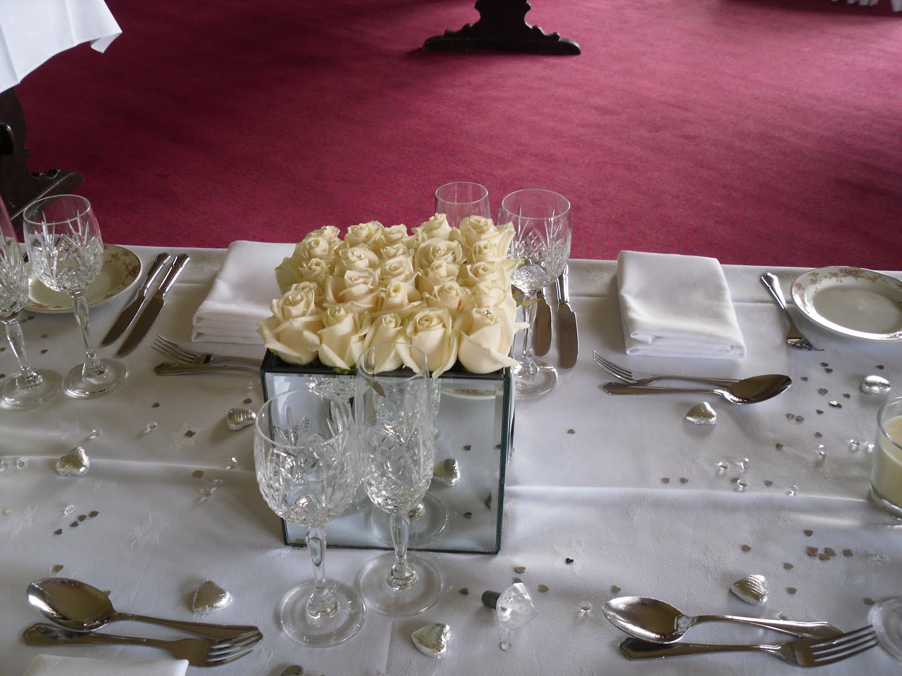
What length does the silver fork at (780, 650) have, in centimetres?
19.5 cm
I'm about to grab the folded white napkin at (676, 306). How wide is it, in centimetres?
12.1 cm
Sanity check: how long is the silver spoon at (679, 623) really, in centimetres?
18.8 cm
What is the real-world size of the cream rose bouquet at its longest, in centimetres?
18.9 cm
